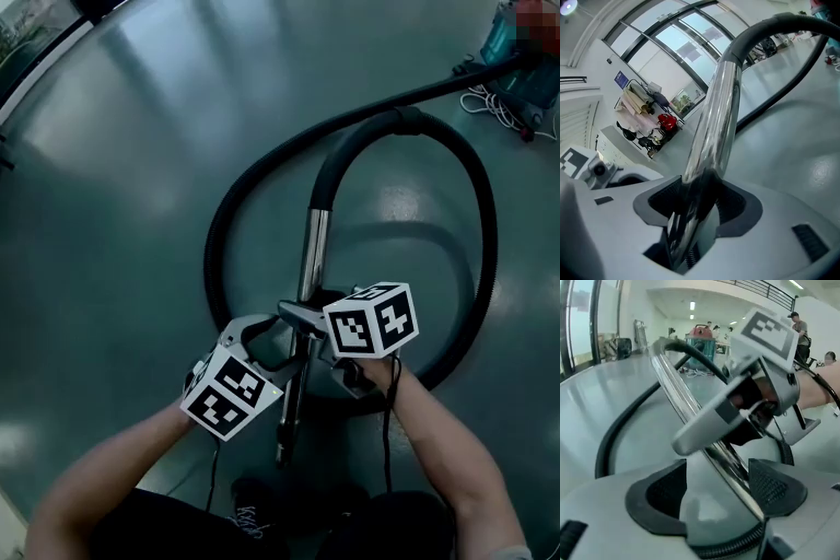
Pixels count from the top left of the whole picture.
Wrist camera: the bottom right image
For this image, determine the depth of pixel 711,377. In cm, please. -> Estimated at 88.8 centimeters.
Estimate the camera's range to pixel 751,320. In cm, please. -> 8.1 centimeters from the camera.
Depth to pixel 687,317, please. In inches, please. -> Estimated at 195.0 inches.
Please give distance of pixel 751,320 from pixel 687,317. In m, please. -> I get 8.218 meters.
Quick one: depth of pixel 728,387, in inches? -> It's 3.9 inches away.
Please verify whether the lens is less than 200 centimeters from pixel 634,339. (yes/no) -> No.
